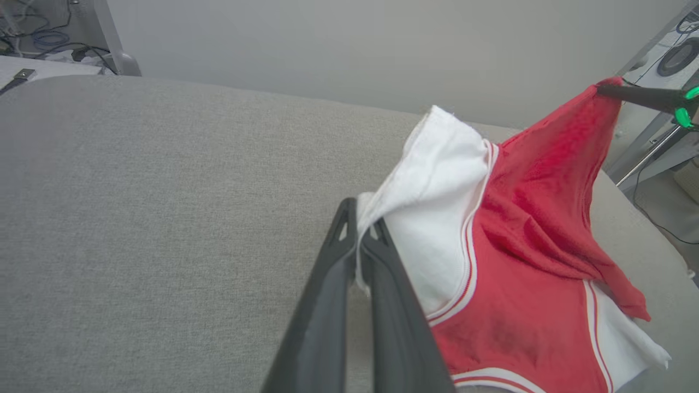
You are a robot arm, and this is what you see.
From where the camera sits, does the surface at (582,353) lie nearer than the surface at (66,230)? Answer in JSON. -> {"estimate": false}
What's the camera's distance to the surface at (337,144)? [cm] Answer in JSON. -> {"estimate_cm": 37.3}
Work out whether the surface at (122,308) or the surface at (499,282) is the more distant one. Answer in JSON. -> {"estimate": "surface at (499,282)"}
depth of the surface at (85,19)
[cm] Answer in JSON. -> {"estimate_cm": 100.9}
